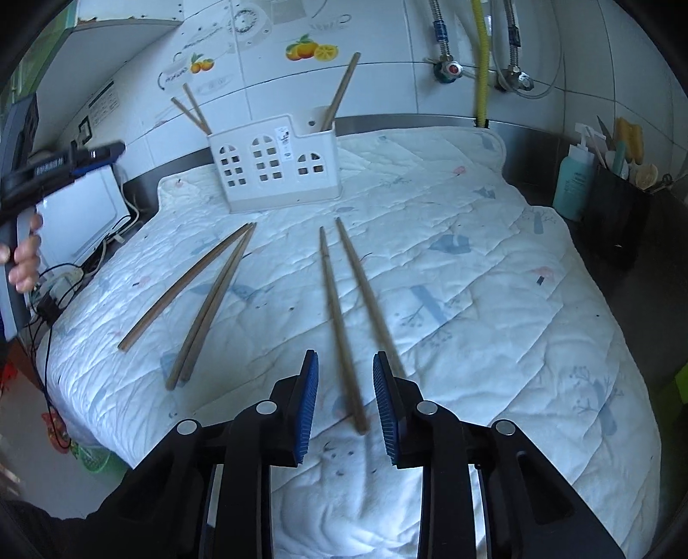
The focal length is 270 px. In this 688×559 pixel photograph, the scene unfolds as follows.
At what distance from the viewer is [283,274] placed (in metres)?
0.254

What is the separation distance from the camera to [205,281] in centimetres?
26.5

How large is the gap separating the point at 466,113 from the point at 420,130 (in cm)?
11.1

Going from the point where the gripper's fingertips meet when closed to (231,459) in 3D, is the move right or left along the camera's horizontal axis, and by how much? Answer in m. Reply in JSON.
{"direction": "left", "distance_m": 0.030}

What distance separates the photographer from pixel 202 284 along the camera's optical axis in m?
0.263

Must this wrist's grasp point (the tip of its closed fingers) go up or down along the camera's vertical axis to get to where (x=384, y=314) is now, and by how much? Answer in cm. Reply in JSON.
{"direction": "up", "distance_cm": 2.0}

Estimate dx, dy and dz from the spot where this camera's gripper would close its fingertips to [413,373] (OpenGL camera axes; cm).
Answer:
(4.3, -1.4, -2.7)

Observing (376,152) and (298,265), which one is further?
(376,152)

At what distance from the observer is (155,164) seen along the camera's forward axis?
1.709 ft

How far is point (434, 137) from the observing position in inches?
15.46

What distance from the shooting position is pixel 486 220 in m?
0.280

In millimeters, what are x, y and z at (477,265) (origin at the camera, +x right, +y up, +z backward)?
(124, 25, -223)

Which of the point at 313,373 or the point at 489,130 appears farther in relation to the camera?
the point at 489,130

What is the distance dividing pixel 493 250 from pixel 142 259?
0.495 metres

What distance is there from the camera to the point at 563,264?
0.208 metres

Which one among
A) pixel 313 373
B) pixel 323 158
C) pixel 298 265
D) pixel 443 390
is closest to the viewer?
pixel 313 373

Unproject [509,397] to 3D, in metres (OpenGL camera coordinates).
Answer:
(0.102, -0.064, -0.130)

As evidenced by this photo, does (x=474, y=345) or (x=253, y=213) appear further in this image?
(x=253, y=213)

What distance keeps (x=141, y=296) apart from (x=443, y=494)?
35.7 cm

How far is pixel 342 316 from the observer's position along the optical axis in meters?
0.200

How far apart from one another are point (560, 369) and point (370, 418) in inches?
5.39

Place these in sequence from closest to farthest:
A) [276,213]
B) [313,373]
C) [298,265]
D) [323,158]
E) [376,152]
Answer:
1. [313,373]
2. [298,265]
3. [323,158]
4. [276,213]
5. [376,152]

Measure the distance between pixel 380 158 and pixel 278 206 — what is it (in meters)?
0.208

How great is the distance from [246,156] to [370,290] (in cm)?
28.4

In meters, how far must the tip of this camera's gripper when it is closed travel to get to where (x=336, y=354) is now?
0.047

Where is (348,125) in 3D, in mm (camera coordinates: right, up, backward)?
(10, 310, -420)

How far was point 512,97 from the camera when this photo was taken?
318mm
